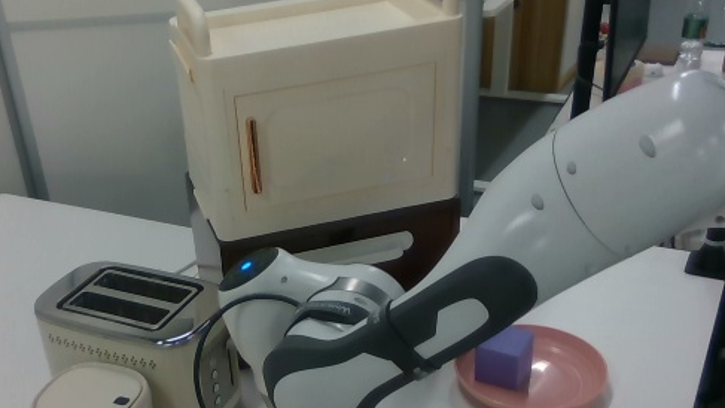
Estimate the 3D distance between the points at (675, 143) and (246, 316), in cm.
39.8
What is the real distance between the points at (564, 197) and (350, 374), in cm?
21.4
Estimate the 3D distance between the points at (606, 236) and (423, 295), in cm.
13.5
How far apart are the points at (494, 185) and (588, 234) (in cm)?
8.4
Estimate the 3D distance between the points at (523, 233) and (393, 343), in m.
0.128
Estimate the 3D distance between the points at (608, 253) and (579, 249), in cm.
2.1
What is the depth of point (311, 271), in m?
0.832
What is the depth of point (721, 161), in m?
0.580
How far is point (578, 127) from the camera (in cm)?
63.8
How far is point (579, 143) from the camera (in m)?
0.628
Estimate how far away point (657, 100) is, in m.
0.597
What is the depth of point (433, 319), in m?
0.681
